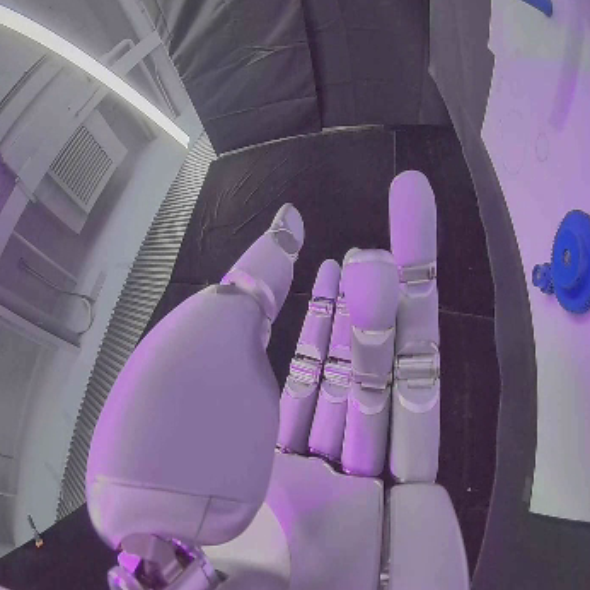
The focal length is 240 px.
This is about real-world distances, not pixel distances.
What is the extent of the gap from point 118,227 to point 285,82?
1770mm

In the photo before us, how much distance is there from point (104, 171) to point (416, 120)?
244.6cm

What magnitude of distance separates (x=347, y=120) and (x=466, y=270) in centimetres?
81.6

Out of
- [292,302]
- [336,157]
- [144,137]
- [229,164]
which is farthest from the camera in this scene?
[144,137]

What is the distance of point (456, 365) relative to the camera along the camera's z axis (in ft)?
2.176

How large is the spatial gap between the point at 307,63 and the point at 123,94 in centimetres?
131.4

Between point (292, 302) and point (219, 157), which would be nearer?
point (292, 302)

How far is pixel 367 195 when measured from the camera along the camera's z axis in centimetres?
93.9

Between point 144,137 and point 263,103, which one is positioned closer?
point 263,103

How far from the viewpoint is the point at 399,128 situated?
1.039m

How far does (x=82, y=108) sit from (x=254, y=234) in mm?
1477

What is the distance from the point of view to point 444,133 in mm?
961

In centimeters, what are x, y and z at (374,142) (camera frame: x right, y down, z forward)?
(40.3, -60.2, 104.1)

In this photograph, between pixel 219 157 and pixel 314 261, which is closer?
pixel 314 261

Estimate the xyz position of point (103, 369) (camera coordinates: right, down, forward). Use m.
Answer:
(-1.256, 0.377, 1.147)

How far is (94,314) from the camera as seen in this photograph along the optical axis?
1474mm

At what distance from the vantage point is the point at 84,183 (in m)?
1.424

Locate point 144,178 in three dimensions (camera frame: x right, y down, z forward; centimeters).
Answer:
(-144.0, -96.0, 186.1)

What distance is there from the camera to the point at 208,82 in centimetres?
101.3

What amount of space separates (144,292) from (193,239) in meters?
0.471

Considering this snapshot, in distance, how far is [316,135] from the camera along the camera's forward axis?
1.177m

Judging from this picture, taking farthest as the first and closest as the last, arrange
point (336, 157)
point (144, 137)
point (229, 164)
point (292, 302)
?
1. point (144, 137)
2. point (229, 164)
3. point (336, 157)
4. point (292, 302)

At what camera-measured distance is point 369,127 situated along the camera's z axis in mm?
1094
